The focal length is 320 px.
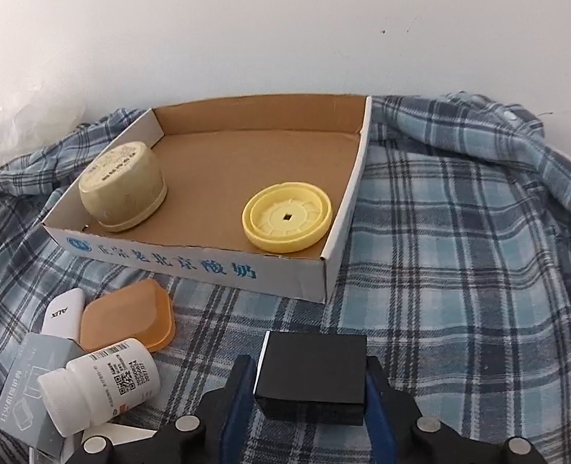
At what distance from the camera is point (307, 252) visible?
0.19 metres

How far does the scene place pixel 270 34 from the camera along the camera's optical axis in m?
0.31

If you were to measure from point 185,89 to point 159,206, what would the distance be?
0.706 ft

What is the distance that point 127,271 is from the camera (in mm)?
205

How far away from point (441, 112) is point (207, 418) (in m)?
0.27

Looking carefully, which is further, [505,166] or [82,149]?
[82,149]

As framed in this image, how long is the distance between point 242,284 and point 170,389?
70mm

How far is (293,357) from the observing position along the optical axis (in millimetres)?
109

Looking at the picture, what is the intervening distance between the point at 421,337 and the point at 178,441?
12.5cm

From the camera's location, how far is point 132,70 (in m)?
0.37

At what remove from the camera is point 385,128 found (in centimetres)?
27.2

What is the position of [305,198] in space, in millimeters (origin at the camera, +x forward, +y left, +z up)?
(217, -13, 23)

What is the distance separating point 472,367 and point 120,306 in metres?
0.19

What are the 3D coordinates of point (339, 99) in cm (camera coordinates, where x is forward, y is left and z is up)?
(25.8, -4.5, 11.7)

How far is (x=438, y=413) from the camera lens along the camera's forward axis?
4.41 inches

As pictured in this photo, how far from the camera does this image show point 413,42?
0.28 metres

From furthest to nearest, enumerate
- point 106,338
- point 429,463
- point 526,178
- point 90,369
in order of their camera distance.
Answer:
point 526,178
point 106,338
point 90,369
point 429,463

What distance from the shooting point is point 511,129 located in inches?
7.38

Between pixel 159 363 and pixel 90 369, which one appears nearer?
pixel 90 369

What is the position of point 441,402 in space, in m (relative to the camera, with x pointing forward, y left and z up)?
(0.115, -0.071, -0.075)

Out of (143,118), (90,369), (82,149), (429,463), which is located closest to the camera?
(429,463)

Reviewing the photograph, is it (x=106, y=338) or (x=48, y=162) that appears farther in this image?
(x=48, y=162)

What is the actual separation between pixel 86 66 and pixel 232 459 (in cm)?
52.2
